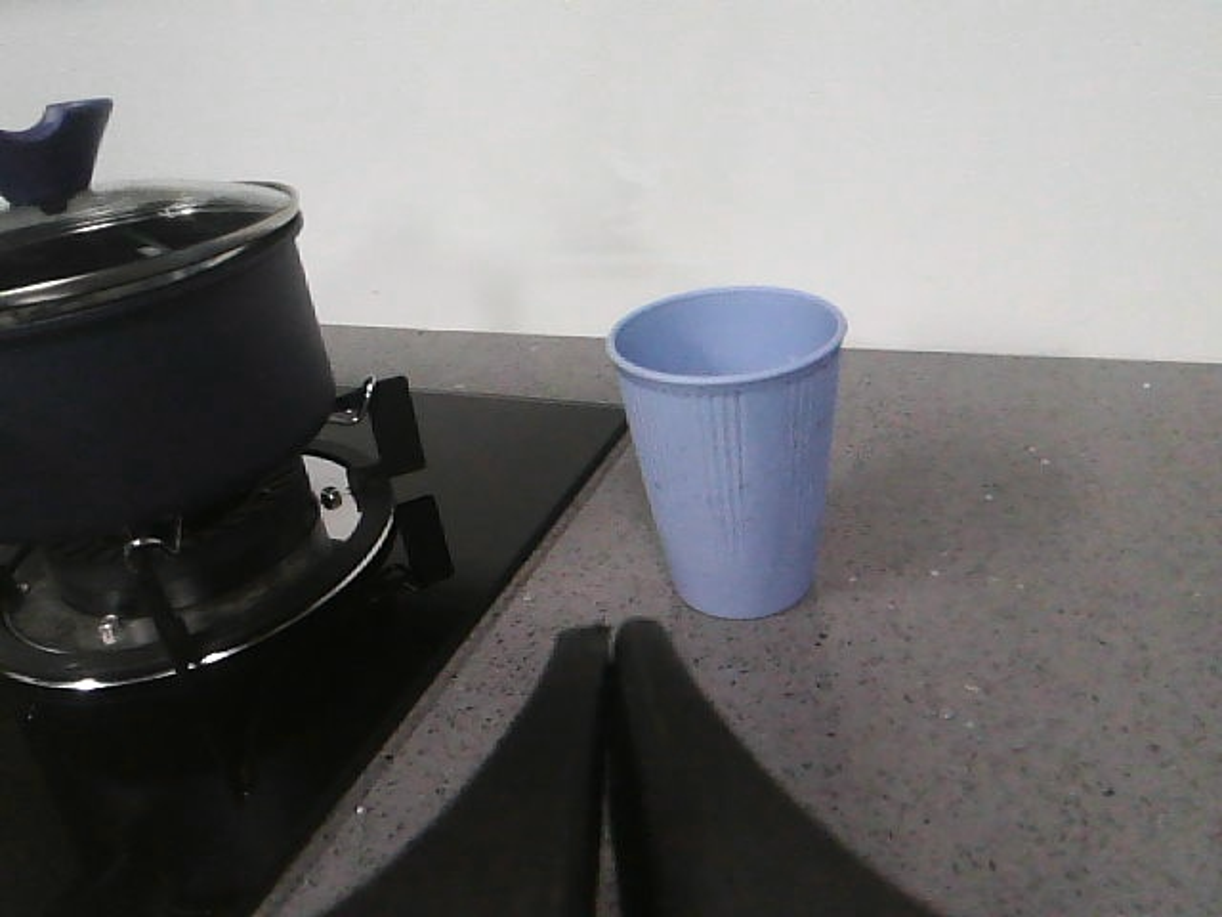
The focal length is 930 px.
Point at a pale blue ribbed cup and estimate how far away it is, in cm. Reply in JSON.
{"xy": [728, 449], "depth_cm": 29.8}
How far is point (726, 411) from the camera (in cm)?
29.0
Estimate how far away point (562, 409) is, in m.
0.507
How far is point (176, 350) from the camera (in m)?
0.318
